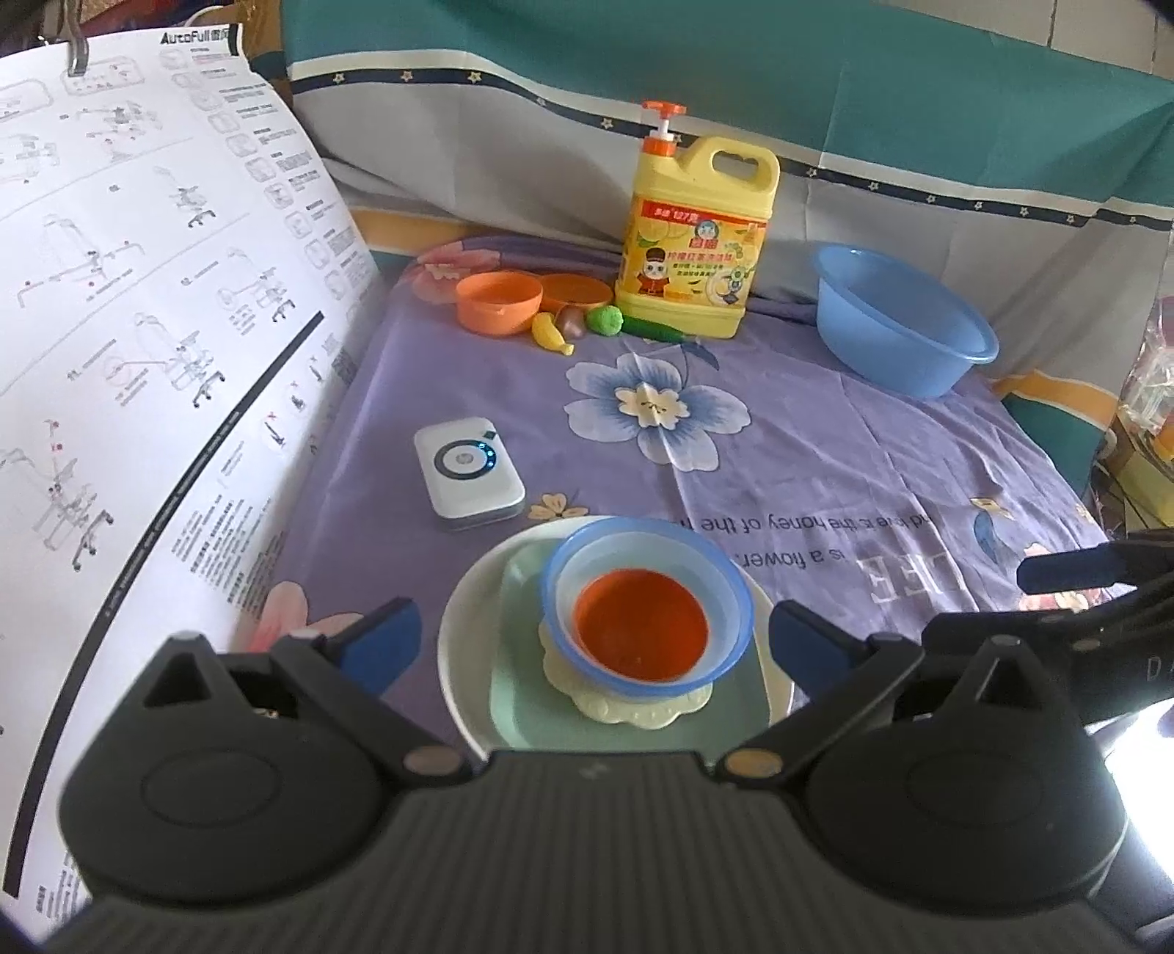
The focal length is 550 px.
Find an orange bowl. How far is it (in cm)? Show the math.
Pixel: (499, 306)
Endpoints: (457, 306), (541, 300)
Span in pixels = sqrt((541 - 457)^2 + (306 - 300)^2) = 84 px
Real span: about 8.5 cm
Distance = focal length * real span / span in pixels = 550 * 8.5 / 84 = 55.7 cm
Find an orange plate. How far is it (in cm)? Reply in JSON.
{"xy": [579, 290], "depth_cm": 60.5}
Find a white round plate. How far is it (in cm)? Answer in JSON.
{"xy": [459, 660], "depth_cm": 25.6}
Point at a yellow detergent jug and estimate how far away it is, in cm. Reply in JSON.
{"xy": [694, 235], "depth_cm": 51.7}
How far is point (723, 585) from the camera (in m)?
0.271
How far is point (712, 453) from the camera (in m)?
0.437
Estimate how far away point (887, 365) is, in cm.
55.0
